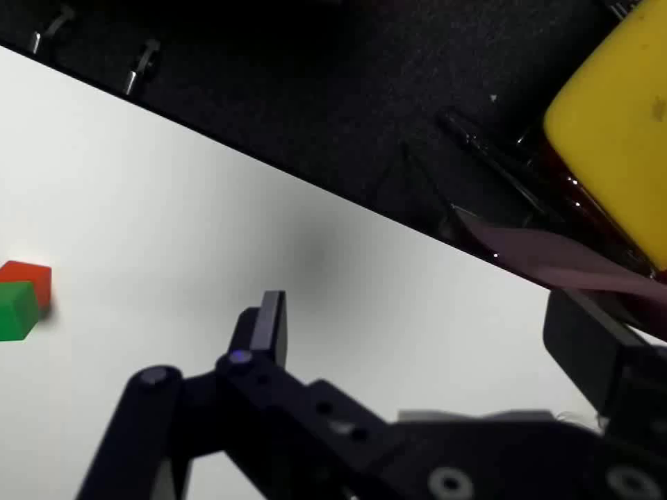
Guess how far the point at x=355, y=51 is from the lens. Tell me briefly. I'd say 1.22 m.
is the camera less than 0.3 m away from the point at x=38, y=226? No.
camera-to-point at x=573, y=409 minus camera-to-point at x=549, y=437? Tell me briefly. by 0.72 m
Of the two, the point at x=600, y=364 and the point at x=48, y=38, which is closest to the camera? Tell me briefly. The point at x=600, y=364 is nearer the lens.
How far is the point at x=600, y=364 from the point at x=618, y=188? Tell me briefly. 0.83 m
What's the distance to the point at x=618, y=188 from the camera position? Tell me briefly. I'd say 0.83 m.
